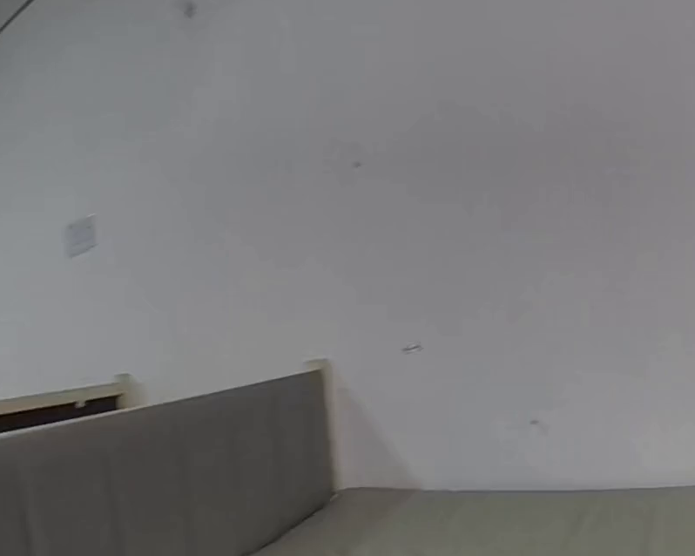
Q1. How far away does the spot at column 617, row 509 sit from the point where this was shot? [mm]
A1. 935 millimetres.

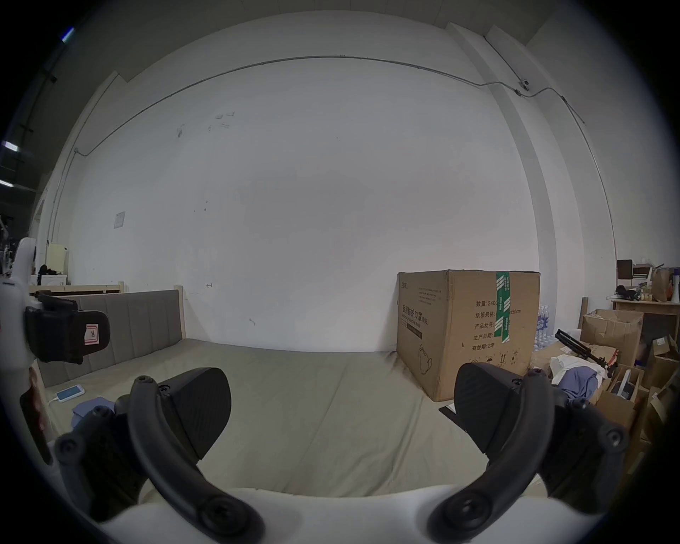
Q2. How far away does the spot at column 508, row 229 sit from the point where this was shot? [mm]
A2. 1227 millimetres.

